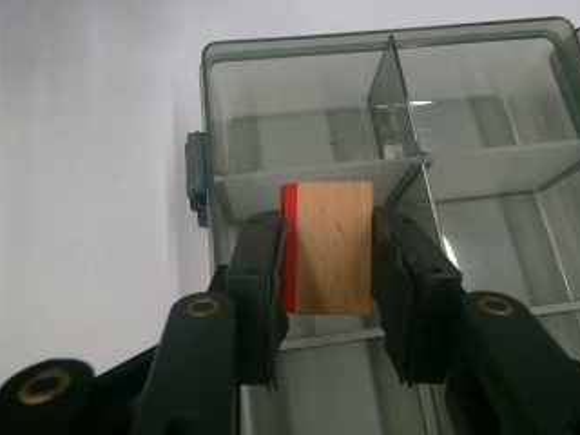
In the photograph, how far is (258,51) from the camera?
0.132 metres

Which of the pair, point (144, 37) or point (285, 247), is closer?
point (285, 247)

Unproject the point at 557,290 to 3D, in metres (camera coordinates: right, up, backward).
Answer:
(0.103, -0.028, -0.150)

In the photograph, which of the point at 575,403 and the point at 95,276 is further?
the point at 95,276

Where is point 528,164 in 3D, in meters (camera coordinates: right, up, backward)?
(0.081, 0.018, -0.132)

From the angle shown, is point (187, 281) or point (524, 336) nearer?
point (524, 336)

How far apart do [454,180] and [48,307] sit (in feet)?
0.503

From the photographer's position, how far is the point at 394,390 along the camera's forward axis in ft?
0.448

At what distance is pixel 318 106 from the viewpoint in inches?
6.55

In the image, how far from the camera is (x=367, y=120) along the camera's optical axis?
0.170 metres

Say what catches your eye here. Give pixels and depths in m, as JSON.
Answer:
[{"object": "red-faced wooden block", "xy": [328, 247], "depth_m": 0.087}]

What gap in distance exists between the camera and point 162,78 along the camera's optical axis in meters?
0.175

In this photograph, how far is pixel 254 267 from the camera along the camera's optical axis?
74mm

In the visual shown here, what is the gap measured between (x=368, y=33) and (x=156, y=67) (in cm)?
9.6

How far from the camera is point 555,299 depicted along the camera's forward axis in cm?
14.9

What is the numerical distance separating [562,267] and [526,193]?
3.2cm

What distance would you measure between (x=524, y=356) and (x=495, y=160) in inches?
3.42

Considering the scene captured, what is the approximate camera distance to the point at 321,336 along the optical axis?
0.452 feet
